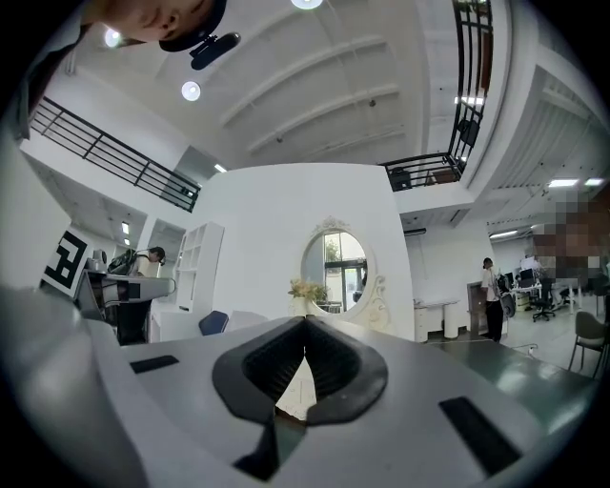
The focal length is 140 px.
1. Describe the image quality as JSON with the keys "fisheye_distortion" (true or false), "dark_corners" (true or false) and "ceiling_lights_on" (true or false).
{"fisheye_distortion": true, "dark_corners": true, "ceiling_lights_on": true}
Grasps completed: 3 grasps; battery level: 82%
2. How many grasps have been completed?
3 grasps
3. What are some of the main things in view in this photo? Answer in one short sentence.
An ornate oval mirror, some flowers, white shelves, black railings, chairs, desks and a few people are in view.
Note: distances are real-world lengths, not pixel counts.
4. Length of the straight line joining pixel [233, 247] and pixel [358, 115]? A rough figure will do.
4.8 m
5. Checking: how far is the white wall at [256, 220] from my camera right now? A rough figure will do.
1.5 m
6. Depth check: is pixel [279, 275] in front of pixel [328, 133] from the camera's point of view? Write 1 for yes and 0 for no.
1
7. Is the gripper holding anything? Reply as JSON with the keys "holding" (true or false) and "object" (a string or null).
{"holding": false, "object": null}
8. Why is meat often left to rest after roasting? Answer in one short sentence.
Resting helps the meat hold on to its juices when it is cut.
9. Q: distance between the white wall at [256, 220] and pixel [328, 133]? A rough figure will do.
4.3 m
